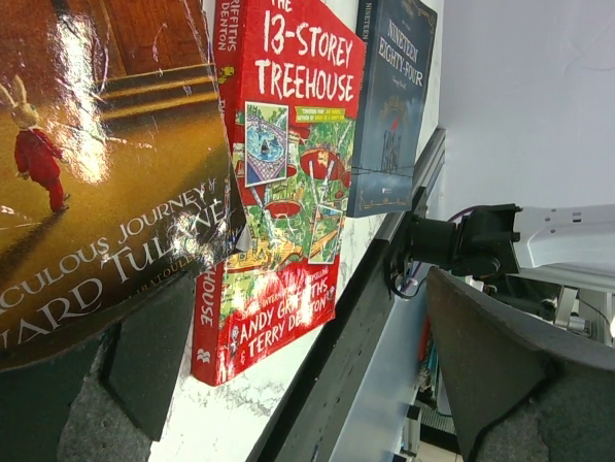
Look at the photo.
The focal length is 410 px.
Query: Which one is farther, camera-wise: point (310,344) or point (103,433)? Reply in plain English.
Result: Farther: point (310,344)
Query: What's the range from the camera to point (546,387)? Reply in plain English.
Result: Point (546,387) sits about 72 millimetres away.
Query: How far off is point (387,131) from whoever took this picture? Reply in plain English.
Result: About 368 millimetres.
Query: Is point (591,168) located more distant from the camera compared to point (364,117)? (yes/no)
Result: Yes
